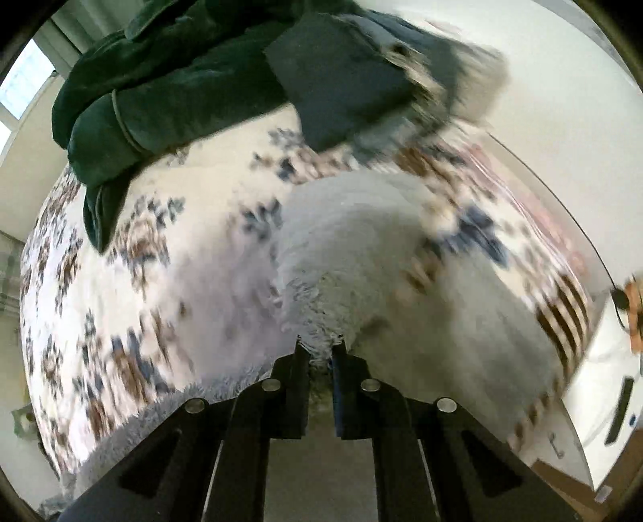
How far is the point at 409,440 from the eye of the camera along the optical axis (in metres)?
0.048

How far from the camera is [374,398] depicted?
6.5cm

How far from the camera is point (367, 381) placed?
7.3 centimetres

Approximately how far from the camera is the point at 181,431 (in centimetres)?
5.0

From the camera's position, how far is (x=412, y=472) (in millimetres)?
39

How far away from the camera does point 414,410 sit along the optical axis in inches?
2.48

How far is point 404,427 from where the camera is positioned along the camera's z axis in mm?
53

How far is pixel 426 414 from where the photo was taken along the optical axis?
6.1 cm
